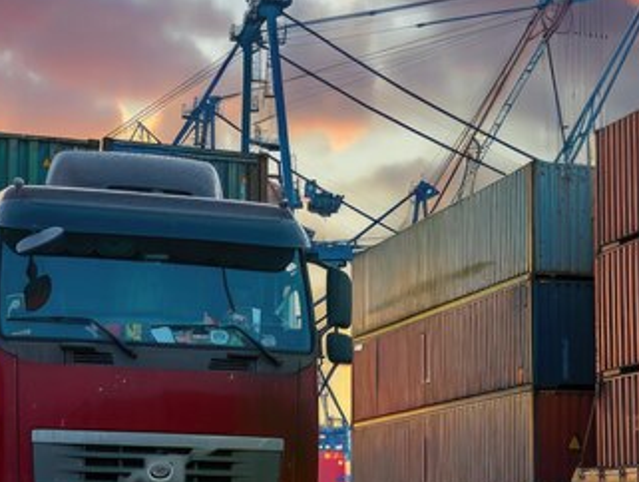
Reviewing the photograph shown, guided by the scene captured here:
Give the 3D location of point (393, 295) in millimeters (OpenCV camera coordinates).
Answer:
(1605, 1193, 32064)

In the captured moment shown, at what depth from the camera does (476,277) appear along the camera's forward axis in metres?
27.6

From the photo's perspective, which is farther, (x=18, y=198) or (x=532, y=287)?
(x=532, y=287)

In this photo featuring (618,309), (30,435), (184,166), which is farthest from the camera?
(618,309)

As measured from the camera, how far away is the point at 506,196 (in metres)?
26.6

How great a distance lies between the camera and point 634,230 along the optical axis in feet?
75.1

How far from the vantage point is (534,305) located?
83.1ft

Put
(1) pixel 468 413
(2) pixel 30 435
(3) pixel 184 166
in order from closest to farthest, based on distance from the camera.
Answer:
(2) pixel 30 435
(3) pixel 184 166
(1) pixel 468 413

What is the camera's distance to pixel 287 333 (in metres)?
9.83

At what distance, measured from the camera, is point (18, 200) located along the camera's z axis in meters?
9.91

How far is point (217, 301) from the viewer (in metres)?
9.80

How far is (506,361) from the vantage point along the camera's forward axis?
25.9 metres

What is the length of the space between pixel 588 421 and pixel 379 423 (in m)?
8.23

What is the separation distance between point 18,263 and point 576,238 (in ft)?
56.9

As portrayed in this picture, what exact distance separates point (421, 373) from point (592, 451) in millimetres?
5728

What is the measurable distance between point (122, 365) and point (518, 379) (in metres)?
16.8

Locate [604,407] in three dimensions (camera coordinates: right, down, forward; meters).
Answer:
(4.59, 2.68, 23.48)

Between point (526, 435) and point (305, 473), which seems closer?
point (305, 473)

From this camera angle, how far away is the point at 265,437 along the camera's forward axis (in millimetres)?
9598

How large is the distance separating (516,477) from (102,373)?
1679 cm

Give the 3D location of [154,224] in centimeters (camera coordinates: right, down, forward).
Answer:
(-109, -11, 983)

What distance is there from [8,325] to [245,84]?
167 ft
